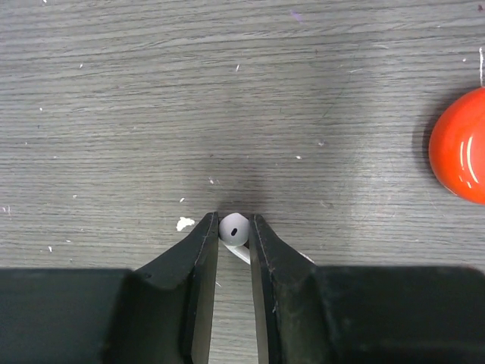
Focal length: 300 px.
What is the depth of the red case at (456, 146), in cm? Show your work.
Real size ≈ 3.9 cm
Opposite edges: (456, 100), (456, 195)
Apparent size = 195 - 100 = 95 px
Depth = focal length × real size / apparent size = 300 × 3.9 / 95 = 12.3 cm
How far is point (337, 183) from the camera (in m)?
0.142
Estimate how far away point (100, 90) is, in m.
0.150
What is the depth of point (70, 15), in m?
0.146
